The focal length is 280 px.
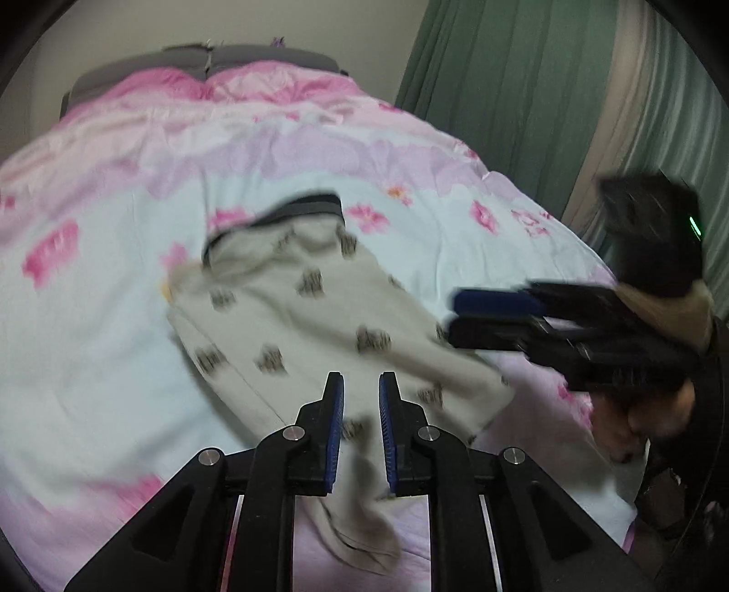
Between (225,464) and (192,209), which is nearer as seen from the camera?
(225,464)

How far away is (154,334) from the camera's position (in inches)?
6.14

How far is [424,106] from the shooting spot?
172.8cm

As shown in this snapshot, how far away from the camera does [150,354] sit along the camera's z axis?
5.80 inches

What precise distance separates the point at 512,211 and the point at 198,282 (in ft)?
2.050

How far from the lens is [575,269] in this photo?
45.7 cm

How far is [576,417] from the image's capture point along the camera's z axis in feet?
0.692

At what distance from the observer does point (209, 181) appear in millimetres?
246

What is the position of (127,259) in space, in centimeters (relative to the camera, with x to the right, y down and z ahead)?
(-19.1, -4.2, 16.9)

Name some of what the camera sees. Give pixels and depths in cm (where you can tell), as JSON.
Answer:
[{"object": "small beige shirt", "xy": [315, 319], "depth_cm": 17.7}, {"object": "dark collar", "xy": [296, 207], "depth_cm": 21.8}, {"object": "flowered bed", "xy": [114, 364]}]

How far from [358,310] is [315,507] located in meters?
0.126

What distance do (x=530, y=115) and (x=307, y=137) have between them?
5.239 feet

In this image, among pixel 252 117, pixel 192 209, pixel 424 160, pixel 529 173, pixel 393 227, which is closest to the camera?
pixel 192 209

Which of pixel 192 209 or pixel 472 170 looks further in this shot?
pixel 472 170

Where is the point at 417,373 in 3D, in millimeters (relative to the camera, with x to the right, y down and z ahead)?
(37, 42, 179)

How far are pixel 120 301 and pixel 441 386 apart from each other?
242mm

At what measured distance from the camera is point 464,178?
491mm

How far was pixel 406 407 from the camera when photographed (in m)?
0.094
